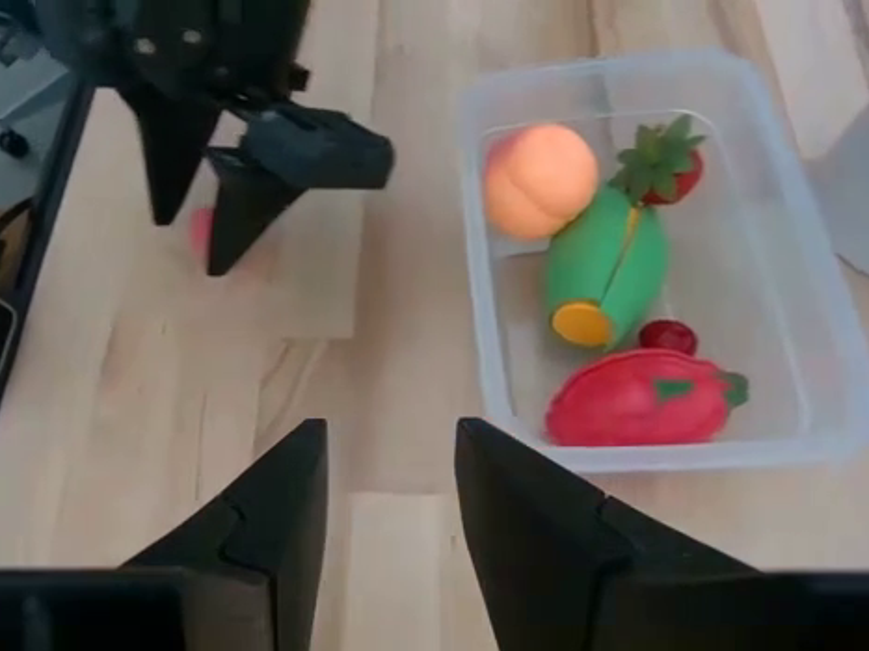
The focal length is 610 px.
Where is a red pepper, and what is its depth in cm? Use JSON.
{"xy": [642, 398], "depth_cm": 23.2}
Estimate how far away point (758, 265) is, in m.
0.23
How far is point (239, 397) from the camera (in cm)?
30.9
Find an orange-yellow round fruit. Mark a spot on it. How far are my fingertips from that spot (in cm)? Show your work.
Where the fingertips would meet: pixel (405, 442), depth ≈ 10.9 cm
Orange-yellow round fruit: pixel (542, 179), depth ≈ 25.2 cm
Forward = object depth − fingertip depth = 25.2 − 10.9 = 14.3 cm
Right of the fingertips ≈ 7.1 cm
Down from the fingertips ≈ -8.6 cm
Distance = √(forward² + right² + down²) = √(14.3² + 7.1² + (-8.6)²) = 18.1 cm
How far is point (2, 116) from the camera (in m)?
1.49
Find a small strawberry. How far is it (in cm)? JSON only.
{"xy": [665, 164], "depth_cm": 26.3}
